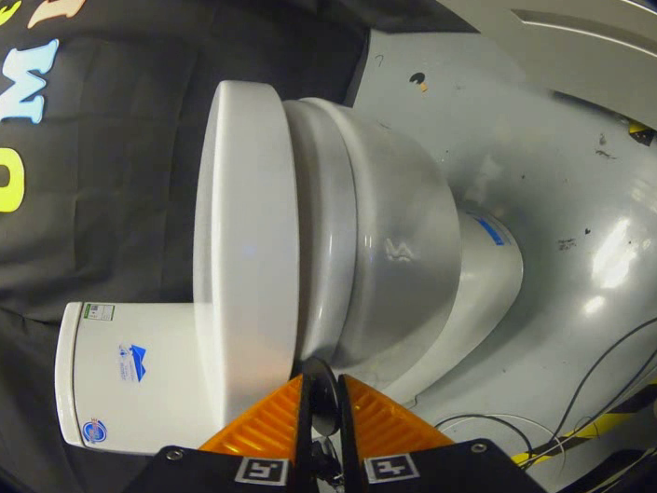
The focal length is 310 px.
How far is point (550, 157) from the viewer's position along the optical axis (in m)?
0.38

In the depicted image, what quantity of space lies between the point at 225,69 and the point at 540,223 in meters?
0.99

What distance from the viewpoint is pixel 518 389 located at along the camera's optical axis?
13.98 inches

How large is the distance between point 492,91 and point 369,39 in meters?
0.72

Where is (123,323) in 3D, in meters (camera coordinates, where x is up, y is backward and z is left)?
(-0.160, -0.448, 0.372)

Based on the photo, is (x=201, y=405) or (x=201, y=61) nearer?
(x=201, y=405)

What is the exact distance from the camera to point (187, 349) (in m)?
0.46

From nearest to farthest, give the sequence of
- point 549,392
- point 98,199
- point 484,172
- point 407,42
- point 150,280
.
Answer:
point 549,392, point 484,172, point 407,42, point 98,199, point 150,280

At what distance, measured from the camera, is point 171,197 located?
0.97 metres

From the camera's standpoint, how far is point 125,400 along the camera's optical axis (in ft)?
1.09

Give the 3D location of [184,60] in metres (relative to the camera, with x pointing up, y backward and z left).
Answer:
(0.693, -0.724, 0.462)

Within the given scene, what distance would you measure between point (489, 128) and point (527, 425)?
604 mm

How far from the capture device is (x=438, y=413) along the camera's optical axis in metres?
0.47

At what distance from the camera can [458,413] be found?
432mm

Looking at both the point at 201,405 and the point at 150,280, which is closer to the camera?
the point at 201,405

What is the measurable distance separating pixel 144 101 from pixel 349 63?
2.418 feet

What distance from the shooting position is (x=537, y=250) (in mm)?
395

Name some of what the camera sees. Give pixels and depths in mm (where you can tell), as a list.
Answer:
- glossy grey floor [586,211]: 326 mm
- bowl [382,249]
- tank [130,379]: 367 mm
